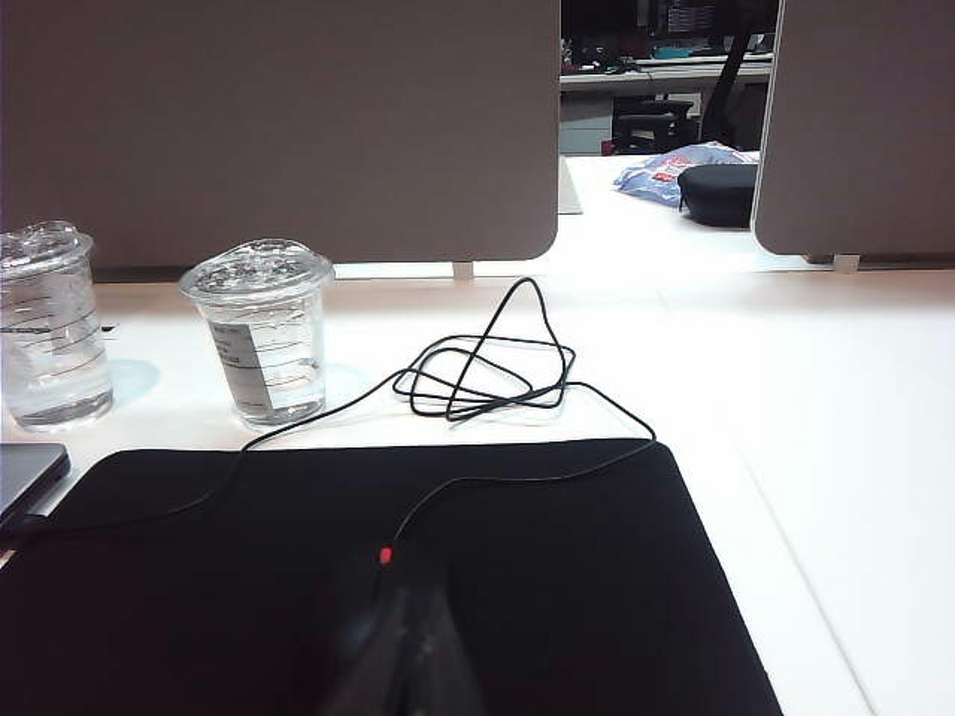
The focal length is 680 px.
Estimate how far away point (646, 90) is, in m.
3.727
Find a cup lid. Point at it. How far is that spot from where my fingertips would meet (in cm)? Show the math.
Where the fingertips would meet: at (422, 620), depth ≈ 9.6 cm
Cup lid: at (266, 269), depth ≈ 44.9 cm
Forward = object depth − fingertip depth = 44.9 − 9.6 = 35.3 cm
Right of the fingertips ≈ -13.6 cm
Down from the fingertips ≈ -9.4 cm
Straight-line distance = √(forward² + right² + down²) = √(35.3² + (-13.6)² + (-9.4)²) = 39.0 cm
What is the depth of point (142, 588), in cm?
32.9
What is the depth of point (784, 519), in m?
0.370
